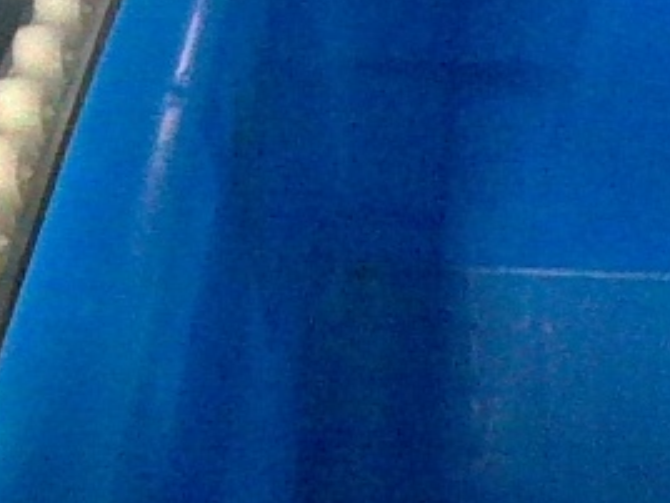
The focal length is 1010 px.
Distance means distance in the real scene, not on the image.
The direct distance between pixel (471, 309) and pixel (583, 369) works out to 3.8cm.
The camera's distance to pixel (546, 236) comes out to 29.7cm.
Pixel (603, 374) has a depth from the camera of 29.6cm.
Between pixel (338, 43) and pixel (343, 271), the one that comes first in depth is pixel (338, 43).
